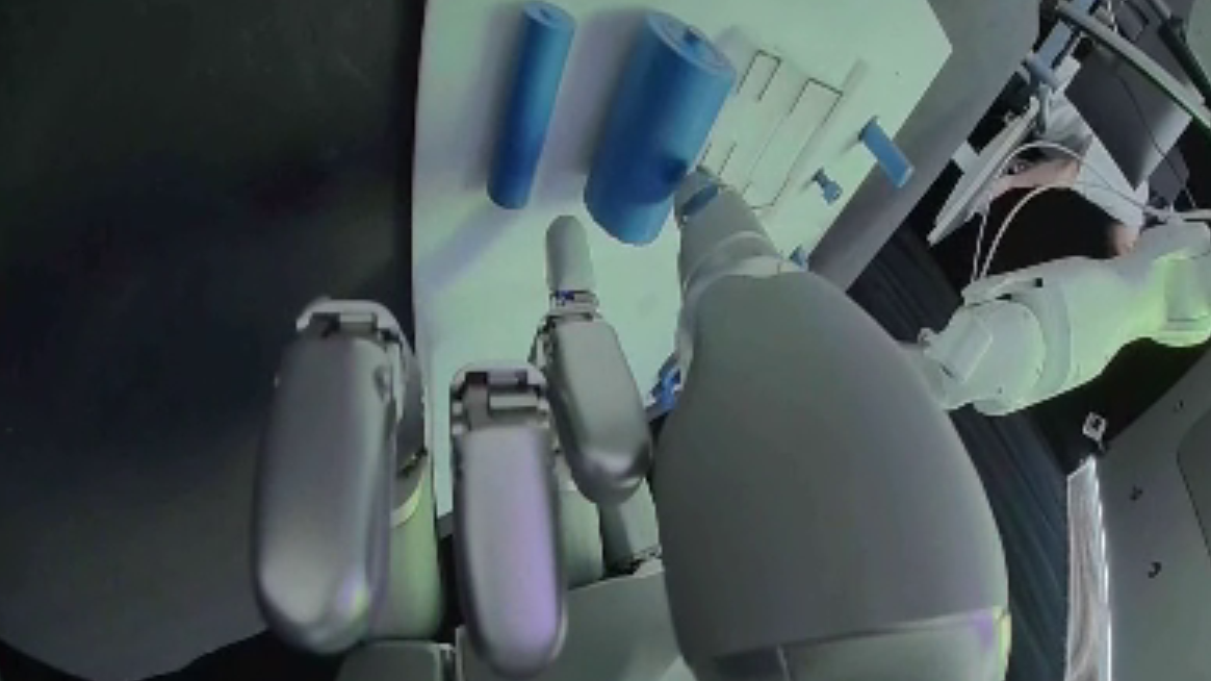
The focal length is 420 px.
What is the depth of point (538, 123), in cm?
10.6
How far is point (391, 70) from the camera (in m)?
0.09
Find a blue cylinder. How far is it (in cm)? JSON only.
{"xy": [672, 92], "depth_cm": 11.3}
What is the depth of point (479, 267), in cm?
15.0
